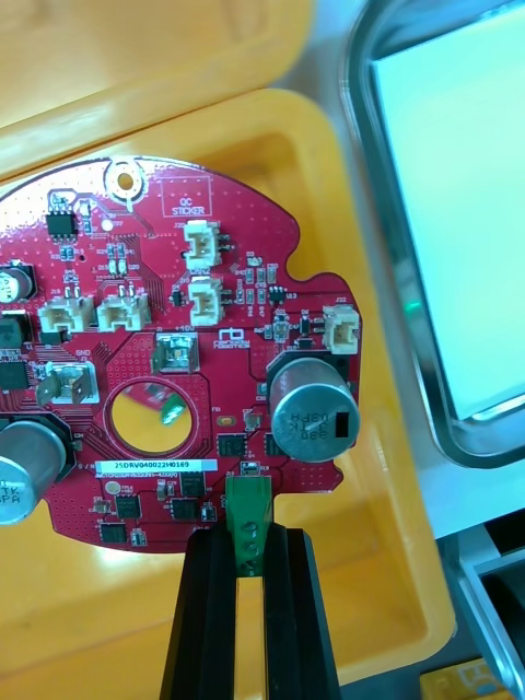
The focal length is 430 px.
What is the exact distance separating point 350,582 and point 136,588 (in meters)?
0.15

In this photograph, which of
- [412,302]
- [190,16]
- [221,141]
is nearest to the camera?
[221,141]

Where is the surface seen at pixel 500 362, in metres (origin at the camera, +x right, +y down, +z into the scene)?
(0.153, 0.014, 0.263)

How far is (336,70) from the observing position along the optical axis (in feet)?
0.69

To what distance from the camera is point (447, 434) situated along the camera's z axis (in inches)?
10.00

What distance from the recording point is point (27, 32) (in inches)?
7.61

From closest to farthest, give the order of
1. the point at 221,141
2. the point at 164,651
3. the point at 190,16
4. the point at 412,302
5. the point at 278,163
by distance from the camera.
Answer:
the point at 221,141 → the point at 278,163 → the point at 190,16 → the point at 412,302 → the point at 164,651

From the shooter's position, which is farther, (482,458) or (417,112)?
(482,458)

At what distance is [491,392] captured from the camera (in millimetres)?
270

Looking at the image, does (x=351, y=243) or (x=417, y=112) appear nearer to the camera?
(x=351, y=243)

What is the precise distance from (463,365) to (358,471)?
93mm

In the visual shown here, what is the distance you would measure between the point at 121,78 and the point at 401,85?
137 millimetres

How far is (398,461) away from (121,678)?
0.784 ft

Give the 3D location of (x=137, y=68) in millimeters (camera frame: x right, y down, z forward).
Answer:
(-54, -129, 202)

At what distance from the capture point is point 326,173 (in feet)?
0.53

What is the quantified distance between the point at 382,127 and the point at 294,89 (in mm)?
48

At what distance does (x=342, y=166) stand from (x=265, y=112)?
34mm

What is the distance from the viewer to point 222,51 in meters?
0.15

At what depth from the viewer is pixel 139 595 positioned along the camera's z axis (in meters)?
0.29

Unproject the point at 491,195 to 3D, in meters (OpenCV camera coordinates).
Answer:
(0.131, -0.079, 0.232)

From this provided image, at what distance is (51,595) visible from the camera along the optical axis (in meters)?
0.29

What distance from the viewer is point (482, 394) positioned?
27.0 cm
